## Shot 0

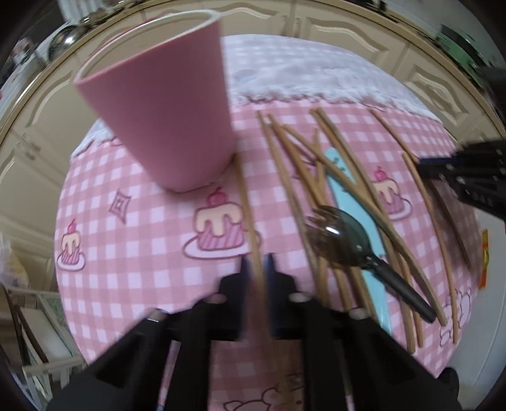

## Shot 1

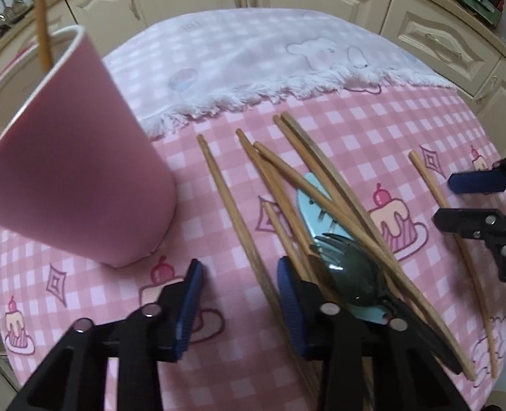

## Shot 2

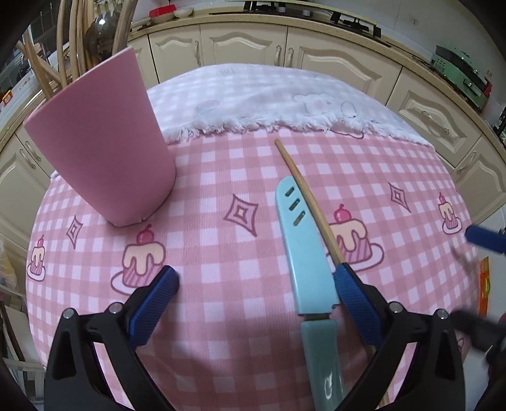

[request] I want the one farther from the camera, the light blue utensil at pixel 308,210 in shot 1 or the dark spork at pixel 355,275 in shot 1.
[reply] light blue utensil
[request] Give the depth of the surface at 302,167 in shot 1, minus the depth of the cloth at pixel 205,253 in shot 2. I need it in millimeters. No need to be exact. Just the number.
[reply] 28
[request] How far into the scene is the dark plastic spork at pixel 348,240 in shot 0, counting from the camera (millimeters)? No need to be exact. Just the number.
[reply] 111
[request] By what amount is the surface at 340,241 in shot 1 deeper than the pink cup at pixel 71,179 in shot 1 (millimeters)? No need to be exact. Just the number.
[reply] 65
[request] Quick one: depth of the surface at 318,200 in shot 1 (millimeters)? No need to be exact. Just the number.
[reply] 133
